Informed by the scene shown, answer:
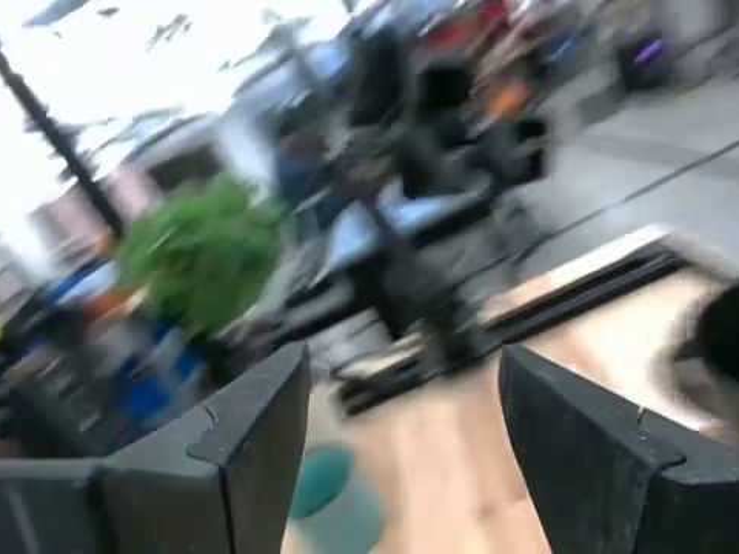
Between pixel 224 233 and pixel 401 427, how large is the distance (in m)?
0.40

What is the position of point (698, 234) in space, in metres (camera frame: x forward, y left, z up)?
(2.385, -1.570, 0.203)

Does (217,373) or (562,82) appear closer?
(217,373)

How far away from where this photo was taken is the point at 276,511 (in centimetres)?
8.5

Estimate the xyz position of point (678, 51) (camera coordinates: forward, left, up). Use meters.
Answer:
(4.325, -2.678, 1.959)

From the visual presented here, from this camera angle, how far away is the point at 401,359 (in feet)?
3.04

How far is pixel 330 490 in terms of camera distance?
0.58 metres

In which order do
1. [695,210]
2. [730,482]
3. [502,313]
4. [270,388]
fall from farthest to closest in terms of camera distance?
[695,210] → [502,313] → [270,388] → [730,482]

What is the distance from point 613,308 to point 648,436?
2.586 feet

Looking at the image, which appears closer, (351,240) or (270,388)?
(270,388)

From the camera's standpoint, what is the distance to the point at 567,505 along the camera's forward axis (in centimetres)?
8.0

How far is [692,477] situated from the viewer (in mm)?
55

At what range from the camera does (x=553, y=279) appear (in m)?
0.93

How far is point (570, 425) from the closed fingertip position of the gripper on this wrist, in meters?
0.04

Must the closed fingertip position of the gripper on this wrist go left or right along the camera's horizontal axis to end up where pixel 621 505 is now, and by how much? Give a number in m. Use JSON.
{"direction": "right", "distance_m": 0.024}

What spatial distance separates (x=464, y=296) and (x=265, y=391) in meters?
0.80

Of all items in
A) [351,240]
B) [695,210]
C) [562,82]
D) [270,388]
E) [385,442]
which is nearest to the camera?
[270,388]

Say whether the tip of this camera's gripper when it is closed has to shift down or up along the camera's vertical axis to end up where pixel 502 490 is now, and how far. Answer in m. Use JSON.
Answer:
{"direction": "down", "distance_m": 0.226}

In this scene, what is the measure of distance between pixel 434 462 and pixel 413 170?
0.41 meters

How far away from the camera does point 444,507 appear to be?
0.59m

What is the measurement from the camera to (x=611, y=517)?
0.224 feet

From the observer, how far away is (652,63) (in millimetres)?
4403

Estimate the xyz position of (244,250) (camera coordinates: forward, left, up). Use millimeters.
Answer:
(606, 152, 33)

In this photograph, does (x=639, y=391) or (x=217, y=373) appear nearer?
(x=639, y=391)

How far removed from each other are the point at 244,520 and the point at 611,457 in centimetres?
5.1

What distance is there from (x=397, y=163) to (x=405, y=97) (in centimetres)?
6.7

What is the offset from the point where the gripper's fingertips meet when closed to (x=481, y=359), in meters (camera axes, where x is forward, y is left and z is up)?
(0.710, -0.173, -0.116)
